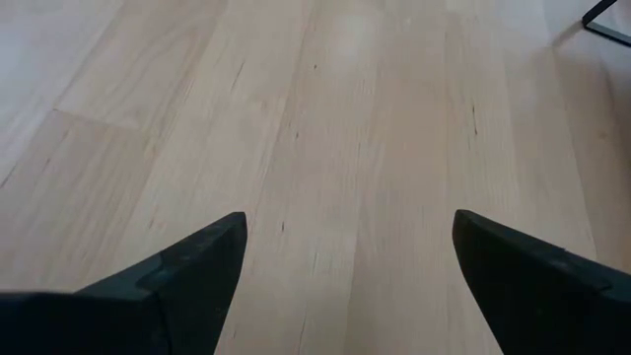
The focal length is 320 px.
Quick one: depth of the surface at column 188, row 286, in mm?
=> 71 millimetres
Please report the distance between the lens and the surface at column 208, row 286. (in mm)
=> 80 millimetres
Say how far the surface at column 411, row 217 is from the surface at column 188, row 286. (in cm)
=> 11 centimetres
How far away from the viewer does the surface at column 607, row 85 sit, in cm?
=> 25 centimetres
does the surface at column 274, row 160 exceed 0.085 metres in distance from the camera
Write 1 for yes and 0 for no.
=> 1
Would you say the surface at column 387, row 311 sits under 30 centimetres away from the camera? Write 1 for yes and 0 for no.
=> 1
